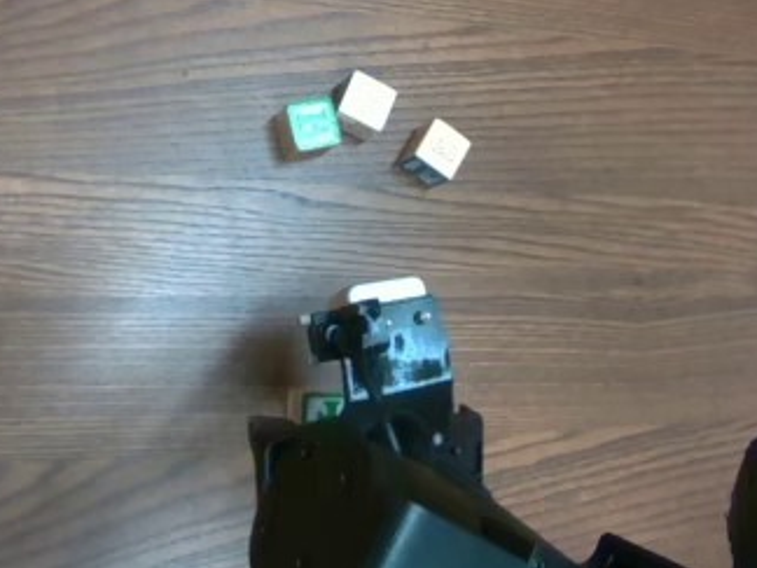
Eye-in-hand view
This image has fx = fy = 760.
* **camera depth of the whitish block at <438, 148> (cm):** 49
* **the green block at <311, 118> depth along approach from fingertips (cm):** 37
* **the whitish block at <438, 148> left/right from fingers (cm):** right: 7
